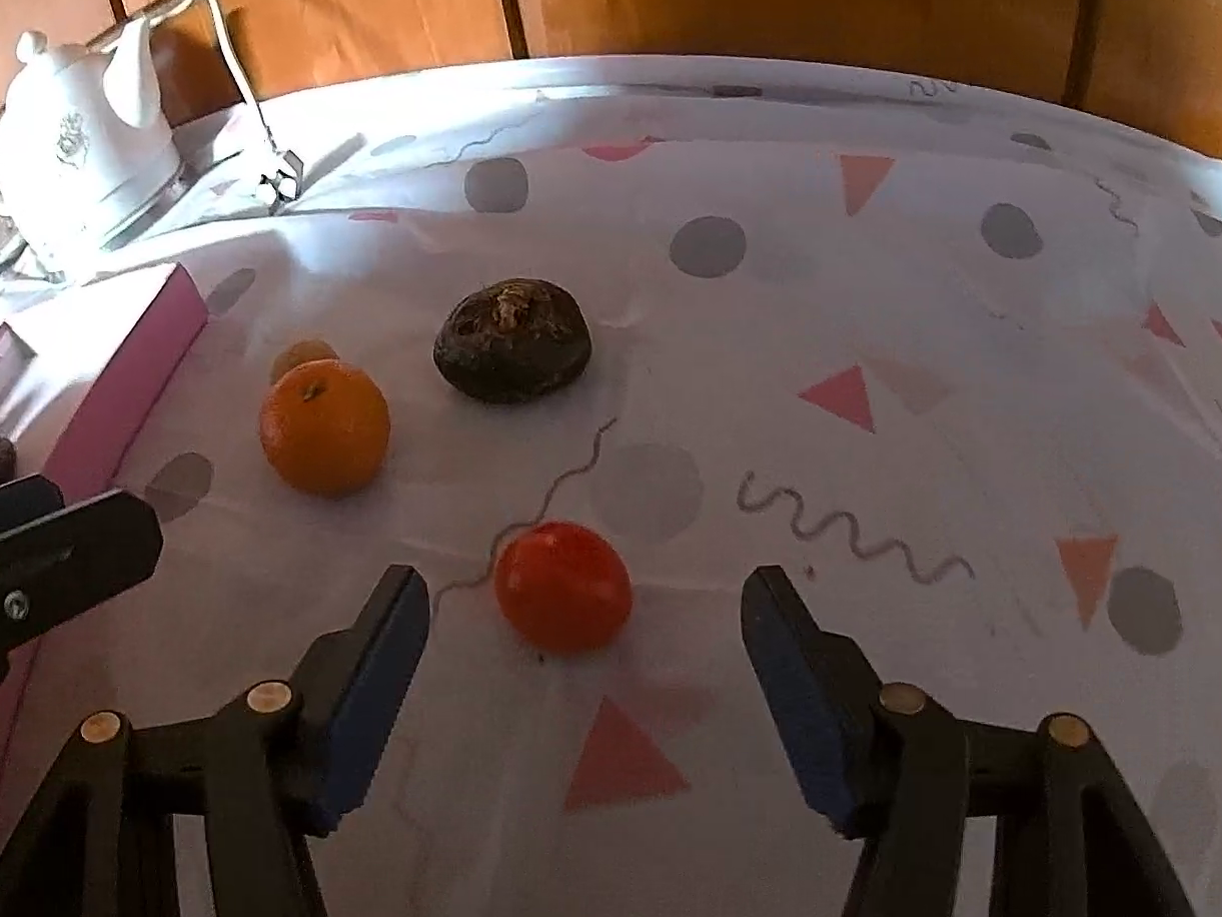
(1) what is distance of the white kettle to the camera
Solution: 29.5 cm
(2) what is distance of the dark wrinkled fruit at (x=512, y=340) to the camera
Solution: 18.2 cm
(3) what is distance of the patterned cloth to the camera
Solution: 16.7 cm
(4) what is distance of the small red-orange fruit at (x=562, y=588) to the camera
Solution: 12.6 cm
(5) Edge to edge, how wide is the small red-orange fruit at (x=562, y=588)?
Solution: 2.9 cm
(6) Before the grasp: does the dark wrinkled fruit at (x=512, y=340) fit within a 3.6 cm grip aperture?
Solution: Nope
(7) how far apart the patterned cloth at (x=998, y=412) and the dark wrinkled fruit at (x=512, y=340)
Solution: 15.7 cm
